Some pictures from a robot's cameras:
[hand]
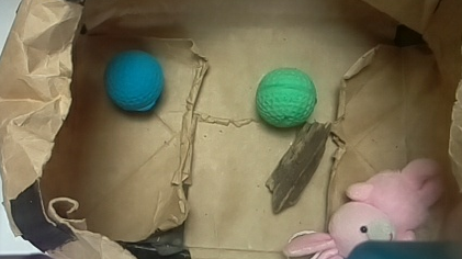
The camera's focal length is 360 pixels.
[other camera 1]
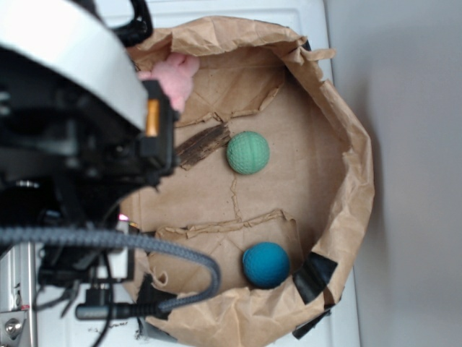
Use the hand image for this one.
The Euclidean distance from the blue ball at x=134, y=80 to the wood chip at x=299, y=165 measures 5 inches.
